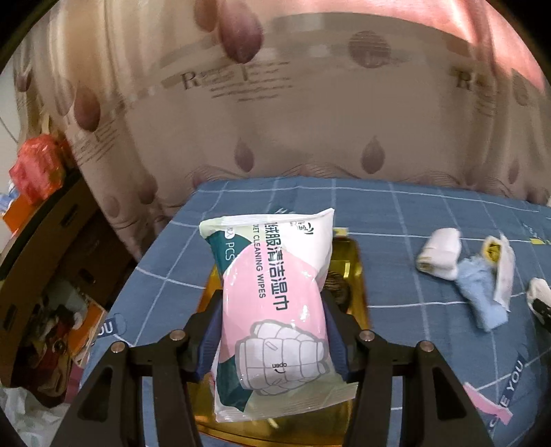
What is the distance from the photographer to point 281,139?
0.402 meters

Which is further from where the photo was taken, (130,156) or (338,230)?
(130,156)

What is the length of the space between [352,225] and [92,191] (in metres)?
0.637

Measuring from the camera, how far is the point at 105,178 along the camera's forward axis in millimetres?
424

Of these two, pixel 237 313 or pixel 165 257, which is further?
pixel 165 257

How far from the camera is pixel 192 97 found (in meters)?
0.354

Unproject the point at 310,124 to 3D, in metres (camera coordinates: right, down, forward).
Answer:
(0.075, -0.220, 0.364)

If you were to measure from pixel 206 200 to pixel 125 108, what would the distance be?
30.4cm

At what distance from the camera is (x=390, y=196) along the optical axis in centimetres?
36.0

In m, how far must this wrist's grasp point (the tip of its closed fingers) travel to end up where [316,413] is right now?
0.142

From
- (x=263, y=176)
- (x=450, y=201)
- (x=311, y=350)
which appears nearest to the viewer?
(x=311, y=350)

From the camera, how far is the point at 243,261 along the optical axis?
11.0 cm

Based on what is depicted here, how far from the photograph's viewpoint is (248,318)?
0.313 feet

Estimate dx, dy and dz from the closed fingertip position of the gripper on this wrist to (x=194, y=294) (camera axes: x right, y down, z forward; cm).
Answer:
(-11.2, 4.7, 15.4)

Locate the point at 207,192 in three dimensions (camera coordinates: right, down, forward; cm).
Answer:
(-15.2, -10.6, 47.5)

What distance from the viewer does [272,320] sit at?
0.094 metres

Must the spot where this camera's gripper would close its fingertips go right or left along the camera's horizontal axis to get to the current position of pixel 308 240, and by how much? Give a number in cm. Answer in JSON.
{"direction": "right", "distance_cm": 2.0}

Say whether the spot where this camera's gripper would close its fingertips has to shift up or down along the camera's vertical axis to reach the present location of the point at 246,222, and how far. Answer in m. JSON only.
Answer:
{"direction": "up", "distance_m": 0.043}

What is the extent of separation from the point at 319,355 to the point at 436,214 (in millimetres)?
373

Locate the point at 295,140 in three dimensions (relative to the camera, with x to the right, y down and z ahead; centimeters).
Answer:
(4.9, -19.7, 39.8)

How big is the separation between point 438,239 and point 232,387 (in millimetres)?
304

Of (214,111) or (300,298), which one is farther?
(214,111)

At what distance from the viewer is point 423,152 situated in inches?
13.11

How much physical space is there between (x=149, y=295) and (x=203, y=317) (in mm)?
263

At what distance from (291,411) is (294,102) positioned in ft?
1.394

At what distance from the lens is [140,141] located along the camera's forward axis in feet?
1.297

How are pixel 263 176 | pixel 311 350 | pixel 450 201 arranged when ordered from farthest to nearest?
pixel 263 176, pixel 450 201, pixel 311 350
